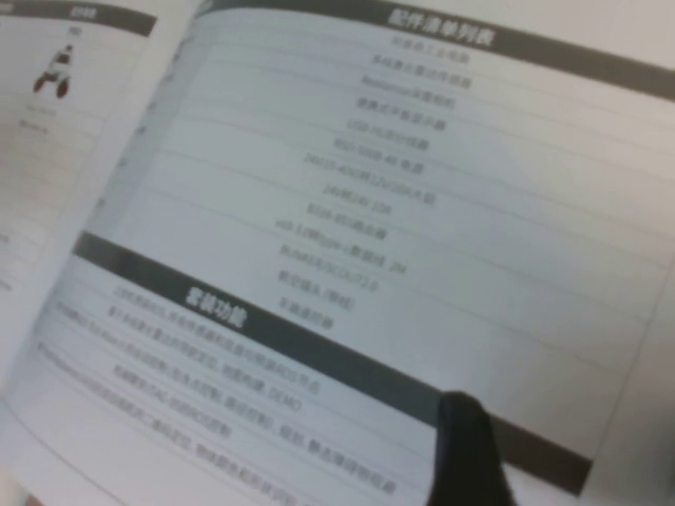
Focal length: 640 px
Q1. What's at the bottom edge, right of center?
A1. A dark, rounded gripper finger

Q2. How far from the camera would you say point [114, 257] is, in cm? Leave out the unit.
A2. 18.3

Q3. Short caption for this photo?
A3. Blurry open booklet with Chinese text

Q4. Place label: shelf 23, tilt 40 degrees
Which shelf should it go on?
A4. Shelf 23

Q5. camera to point [274, 490] distance pls
In cm, please. Leave out the unit.
A5. 14.6

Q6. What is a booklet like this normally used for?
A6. It is used for reading information about a product and its parts.

Q7. What is the distance between the camera and the page at [348, 211], in cm? Leave out the unit.
A7. 16.1

